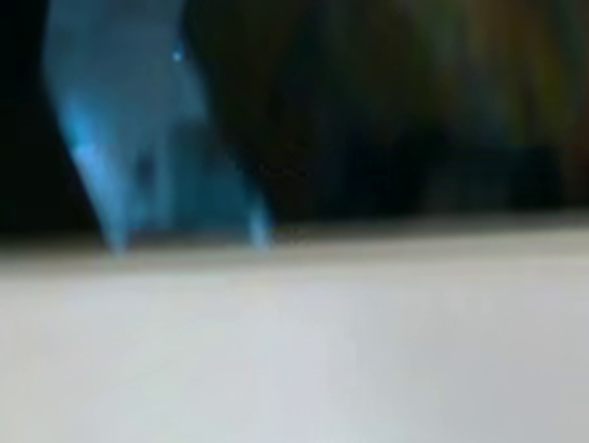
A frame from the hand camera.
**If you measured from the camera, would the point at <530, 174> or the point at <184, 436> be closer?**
The point at <530, 174>, I think.

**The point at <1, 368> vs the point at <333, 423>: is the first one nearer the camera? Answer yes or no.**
No

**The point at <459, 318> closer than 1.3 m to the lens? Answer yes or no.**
Yes

